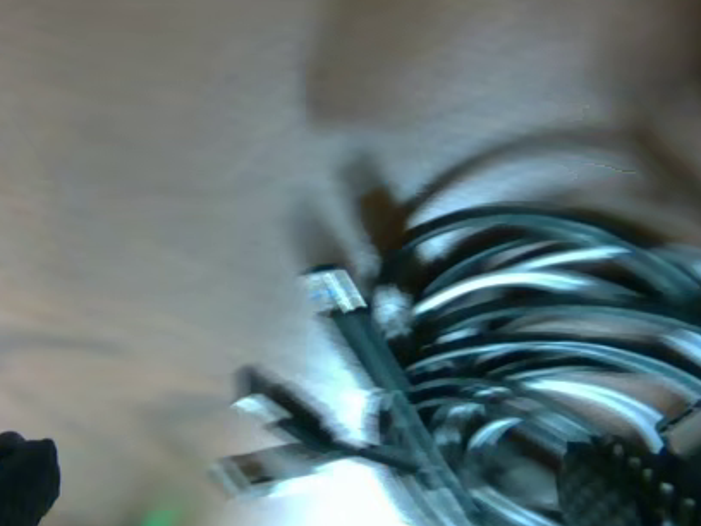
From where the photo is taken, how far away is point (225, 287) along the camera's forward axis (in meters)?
0.18

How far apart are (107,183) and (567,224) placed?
0.448ft

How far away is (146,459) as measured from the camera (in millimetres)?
243

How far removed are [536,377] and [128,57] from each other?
0.15 meters

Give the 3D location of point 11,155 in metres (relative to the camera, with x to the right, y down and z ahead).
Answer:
(-0.114, -0.036, 0.178)

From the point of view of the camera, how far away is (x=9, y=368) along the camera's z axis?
0.24 m

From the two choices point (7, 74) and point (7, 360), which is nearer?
point (7, 74)

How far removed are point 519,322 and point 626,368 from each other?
0.101 feet

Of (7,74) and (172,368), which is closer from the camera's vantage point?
(7,74)

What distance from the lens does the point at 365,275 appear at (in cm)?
16.7

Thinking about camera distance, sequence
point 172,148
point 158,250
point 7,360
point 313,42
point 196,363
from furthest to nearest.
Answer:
1. point 7,360
2. point 196,363
3. point 158,250
4. point 172,148
5. point 313,42

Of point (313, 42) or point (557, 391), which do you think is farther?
point (557, 391)

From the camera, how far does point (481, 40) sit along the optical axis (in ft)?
0.42

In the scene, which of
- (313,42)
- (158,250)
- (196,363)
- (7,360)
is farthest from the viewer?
(7,360)

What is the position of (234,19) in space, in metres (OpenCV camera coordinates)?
(-0.029, -0.061, 0.139)

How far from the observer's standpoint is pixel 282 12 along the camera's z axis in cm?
13.6

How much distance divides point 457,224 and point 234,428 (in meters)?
0.12

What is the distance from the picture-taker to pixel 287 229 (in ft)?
0.54

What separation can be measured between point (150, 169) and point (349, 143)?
0.06 meters

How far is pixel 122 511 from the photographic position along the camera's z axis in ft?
0.89

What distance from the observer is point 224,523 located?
252mm

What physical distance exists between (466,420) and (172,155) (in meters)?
0.12

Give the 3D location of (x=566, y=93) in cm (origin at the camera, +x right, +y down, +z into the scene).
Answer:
(4.8, -3.8, 12.9)
